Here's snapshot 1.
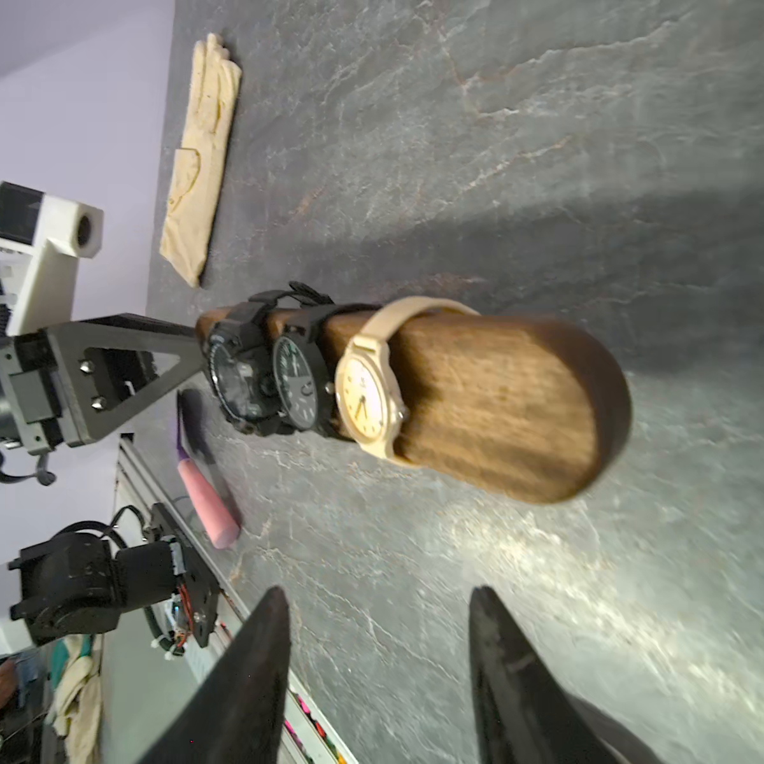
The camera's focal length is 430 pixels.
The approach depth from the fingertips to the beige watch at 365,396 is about 65mm.
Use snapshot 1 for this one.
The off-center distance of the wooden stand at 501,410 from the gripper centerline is 35mm to the right.
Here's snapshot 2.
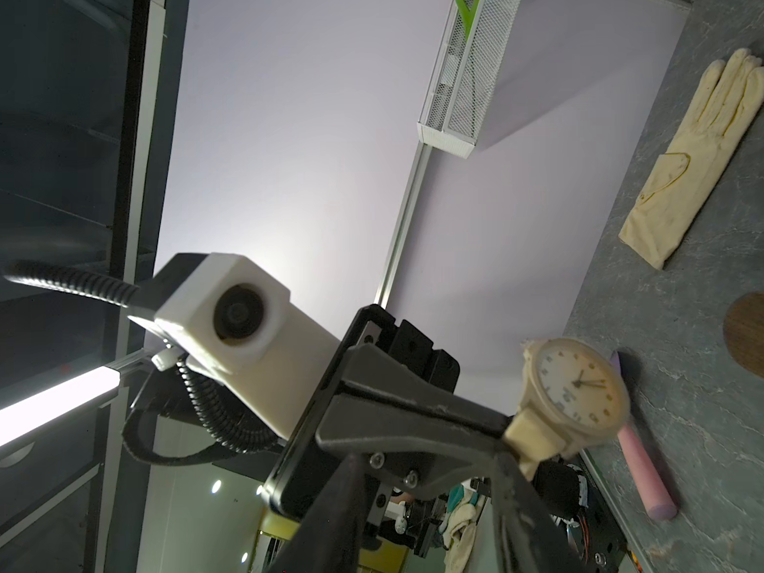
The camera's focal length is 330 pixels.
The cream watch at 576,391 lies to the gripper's right.
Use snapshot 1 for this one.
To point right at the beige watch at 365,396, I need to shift 4mm to the left and 15mm up.
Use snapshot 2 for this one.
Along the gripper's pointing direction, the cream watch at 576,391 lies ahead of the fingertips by 15mm.
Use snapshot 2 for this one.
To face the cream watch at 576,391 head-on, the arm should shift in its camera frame up.
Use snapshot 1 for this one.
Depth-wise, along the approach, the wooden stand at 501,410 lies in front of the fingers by 41mm.
